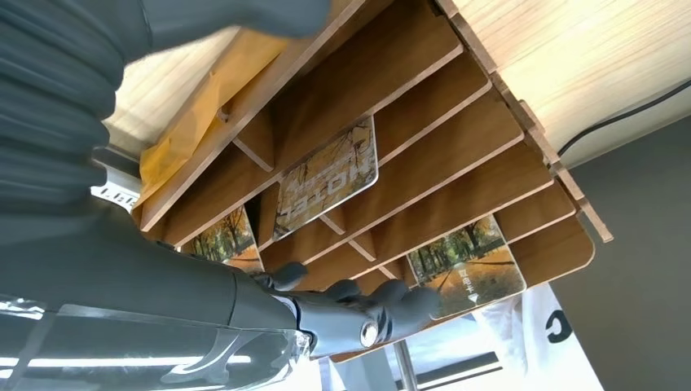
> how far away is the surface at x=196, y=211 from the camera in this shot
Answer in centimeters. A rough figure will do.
approx. 22 cm
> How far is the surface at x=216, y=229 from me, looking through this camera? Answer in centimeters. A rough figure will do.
approx. 21 cm
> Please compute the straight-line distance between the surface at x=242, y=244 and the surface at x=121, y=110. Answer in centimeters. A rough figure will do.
approx. 12 cm
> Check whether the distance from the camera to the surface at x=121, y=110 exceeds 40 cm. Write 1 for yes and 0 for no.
0
